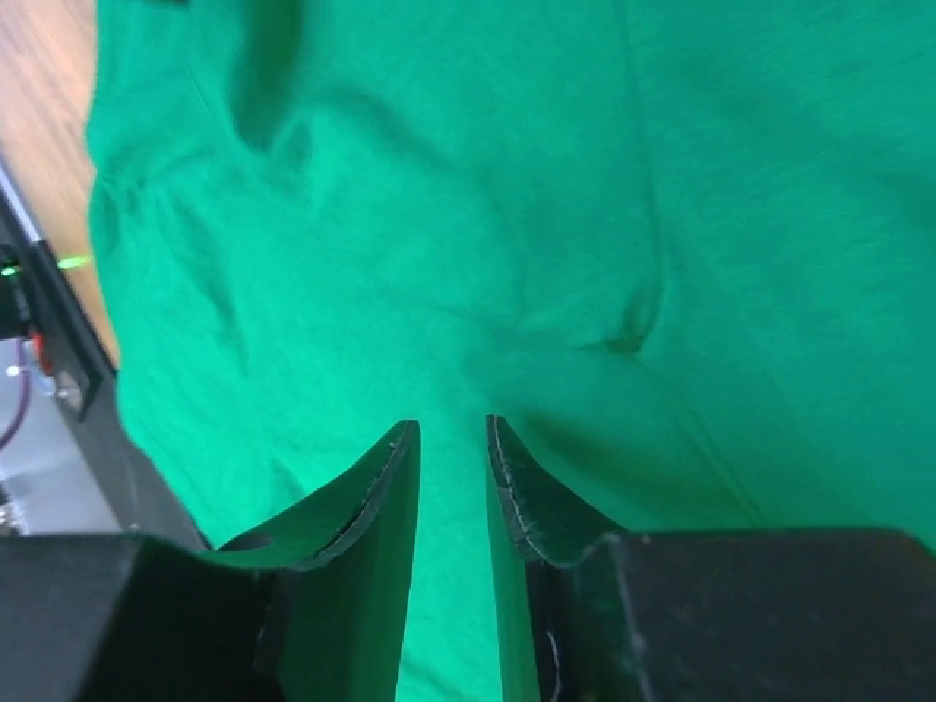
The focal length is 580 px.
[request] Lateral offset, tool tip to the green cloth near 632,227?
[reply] 0.039 m right
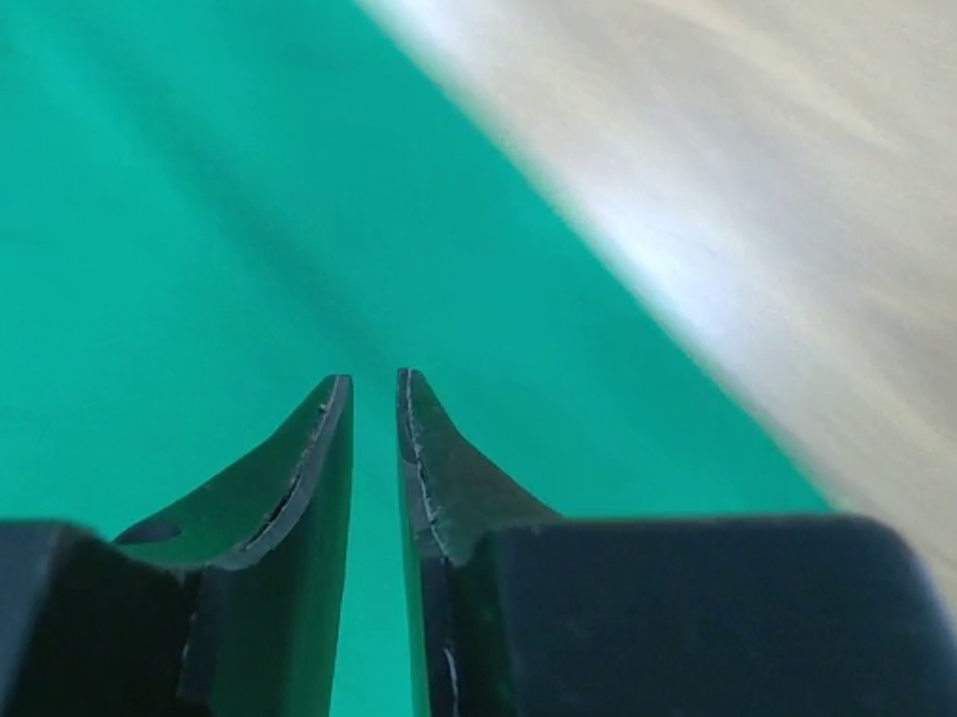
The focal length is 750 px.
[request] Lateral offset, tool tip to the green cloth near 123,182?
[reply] 0.093 m left
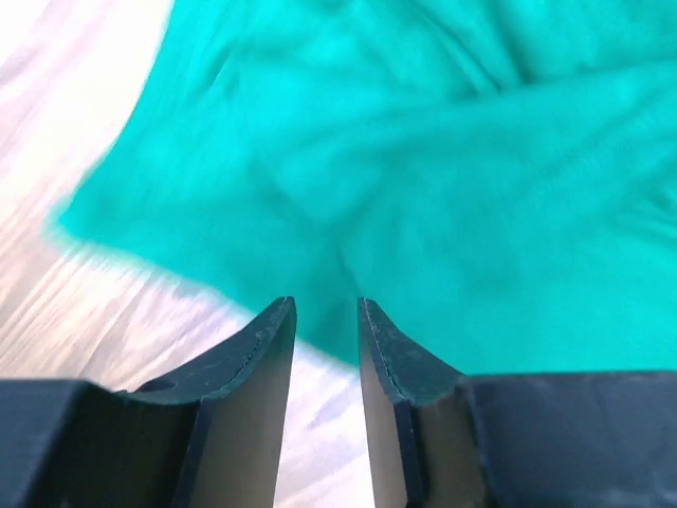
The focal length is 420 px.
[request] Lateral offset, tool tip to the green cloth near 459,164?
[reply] 0.054 m right
